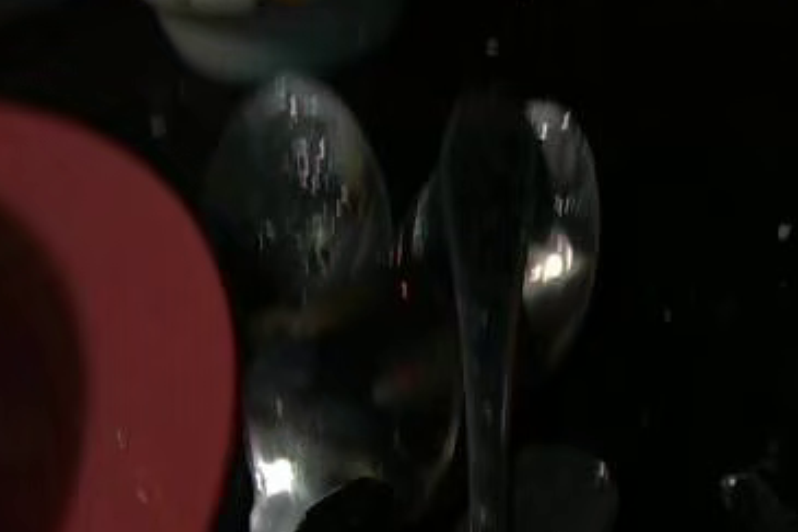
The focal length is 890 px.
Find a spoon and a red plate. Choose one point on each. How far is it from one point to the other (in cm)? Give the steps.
Spoon: pixel (296, 206), depth ≈ 14.6 cm
Red plate: pixel (20, 360), depth ≈ 14.6 cm
Offset across the image ≈ 5.2 cm
Depth offset = 14.6 − 14.6 = 0.0 cm
Total distance = √(offset across the image² + depth offset²) = √(5.2² + 0.0²) = 5.2 cm
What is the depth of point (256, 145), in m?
0.151
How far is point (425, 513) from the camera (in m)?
0.115
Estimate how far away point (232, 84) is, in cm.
21.2
